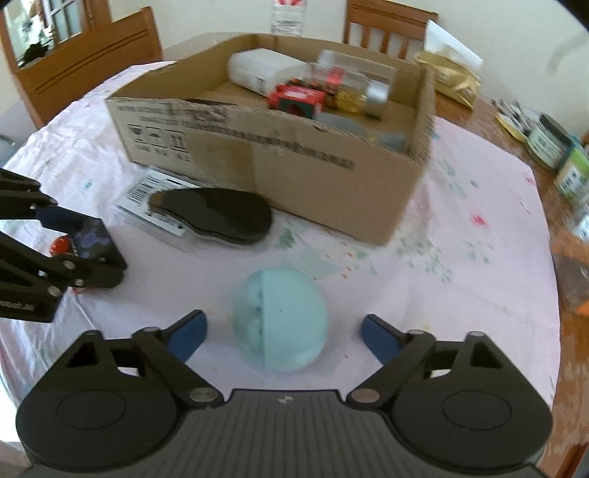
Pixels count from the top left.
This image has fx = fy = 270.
**The light blue egg-shaped case — how wide is it in reality? No need to be exact.**
Around 0.05 metres

**Distance of the light blue egg-shaped case from the lens? No need to be exact.**
Around 0.13 metres

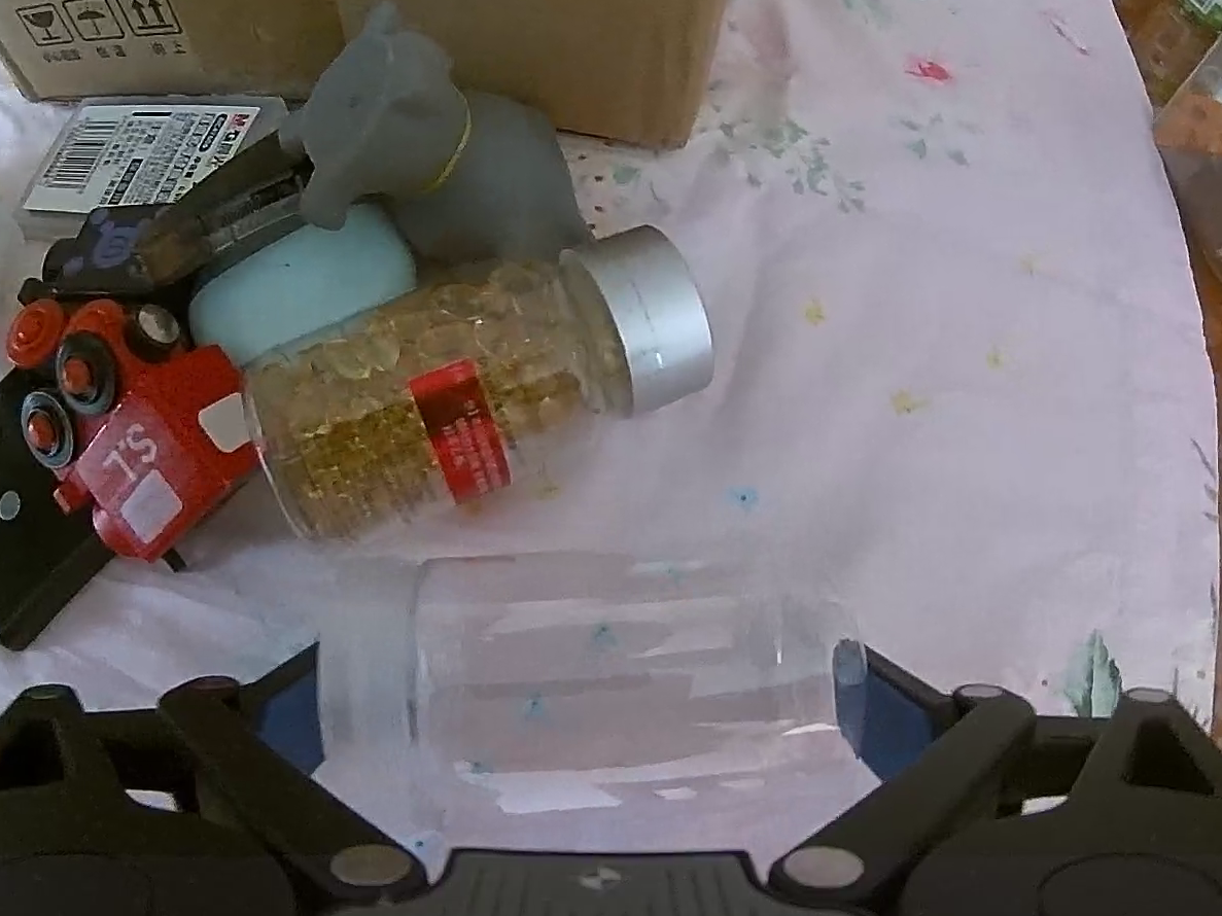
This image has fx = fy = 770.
**The pill bottle — how wide is it in reality? No need to be exact.**
Around 0.04 metres

**Distance of the pill bottle from the lens? No need to be exact.**
Around 0.14 metres

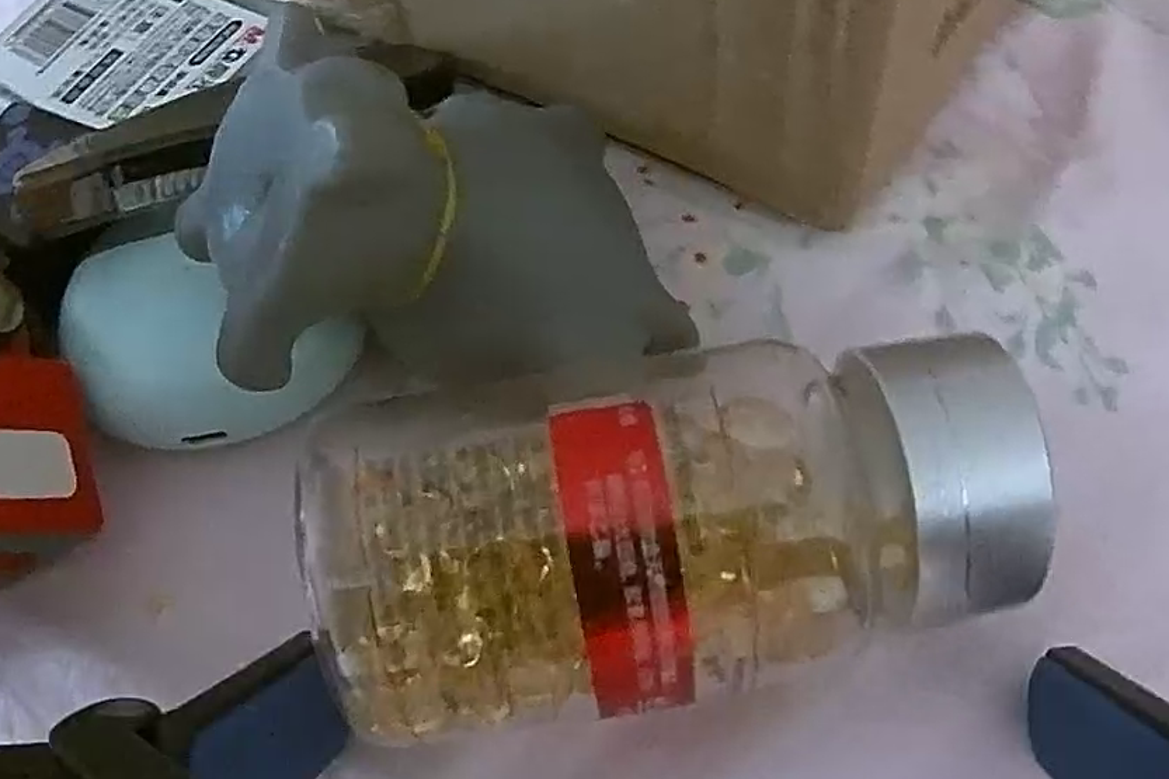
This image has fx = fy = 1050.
**The capsule bottle — how wide is it in reality? No need to be exact.**
Around 0.04 metres

**Distance of the grey elephant from the lens? No need to be exact.**
Around 0.13 metres

